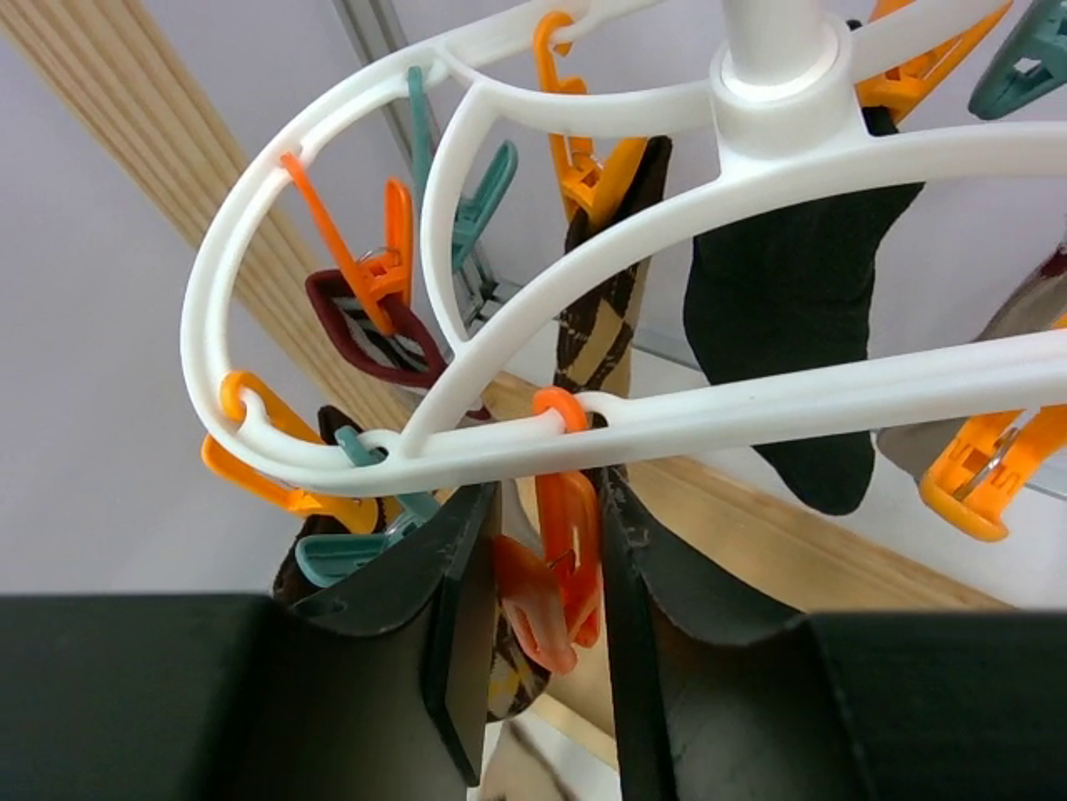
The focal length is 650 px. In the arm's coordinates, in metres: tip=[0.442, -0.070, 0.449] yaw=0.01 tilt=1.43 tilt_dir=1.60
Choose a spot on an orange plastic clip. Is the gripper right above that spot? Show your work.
Orange plastic clip: at (591, 187)
Where the gripper would land: (546, 485)
Error right in the image ≈ 0.016 m
Error up in the image ≈ 0.071 m
Image right, in the arm's axes = (cos(yaw), sin(yaw)) = (cos(0.01), sin(0.01)) = (1.000, 0.010)
Image up, in the arm's axes = (-sin(yaw), cos(yaw)) = (-0.010, 1.000)
Move = error right × image right + error up × image up = 0.016 × (1.000, 0.010) + 0.071 × (-0.010, 1.000) = (0.015, 0.071) m
Goal = tip + move = (0.442, -0.070) + (0.015, 0.071) = (0.457, 0.001) m
Length of the move = √(0.015² + 0.071²) = 0.073 m
Lined up (within 0.02 m)? 0.073 ≥ 0.02, so no
